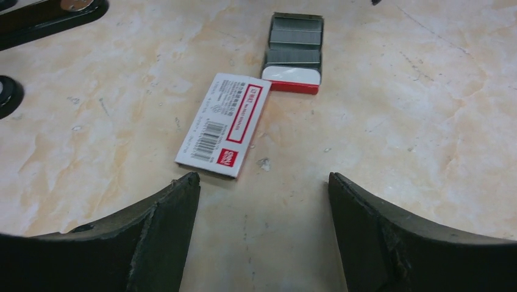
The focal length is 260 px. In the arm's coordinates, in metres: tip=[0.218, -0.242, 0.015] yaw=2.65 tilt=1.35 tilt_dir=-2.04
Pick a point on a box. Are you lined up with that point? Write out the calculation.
Box: pixel (216, 143)
Where the gripper would land if lowered straight down: (263, 183)
Offset right in the picture ≈ -0.027 m
Offset up in the picture ≈ 0.020 m
Picture right, in the arm's axes = (cos(yaw), sin(yaw)) = (cos(2.65), sin(2.65)) = (-0.882, 0.472)
Picture up, in the arm's axes = (-sin(yaw), cos(yaw)) = (-0.472, -0.882)
Move = offset right · picture right + offset up · picture up = -0.027 · (-0.882, 0.472) + 0.020 · (-0.472, -0.882) = (0.014, -0.030) m
New position = tip + move = (0.218, -0.242) + (0.014, -0.030) = (0.232, -0.272) m
Length of the move = √(0.014² + (-0.030)²) = 0.033 m
Lined up (within 0.02 m)? 0.033 ≥ 0.02, so no
